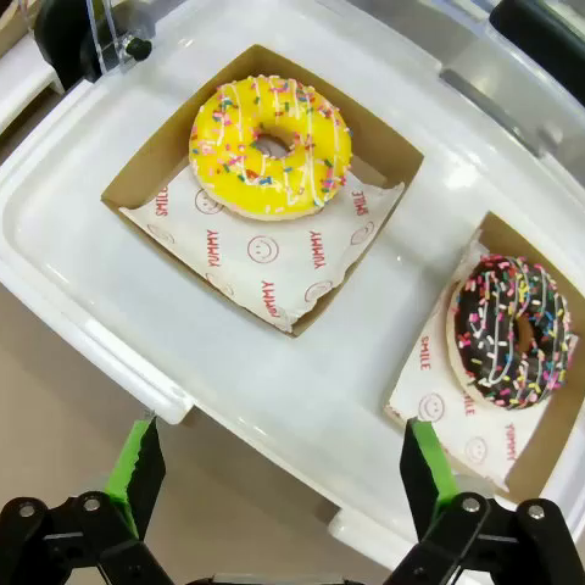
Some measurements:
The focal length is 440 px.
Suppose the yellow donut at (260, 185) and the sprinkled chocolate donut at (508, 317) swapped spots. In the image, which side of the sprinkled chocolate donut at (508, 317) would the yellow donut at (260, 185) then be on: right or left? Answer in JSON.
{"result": "right"}
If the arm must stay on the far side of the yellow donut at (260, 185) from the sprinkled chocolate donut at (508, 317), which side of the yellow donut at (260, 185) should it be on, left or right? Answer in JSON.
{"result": "left"}
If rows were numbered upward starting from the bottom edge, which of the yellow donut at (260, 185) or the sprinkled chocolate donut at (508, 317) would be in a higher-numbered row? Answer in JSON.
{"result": "the yellow donut"}
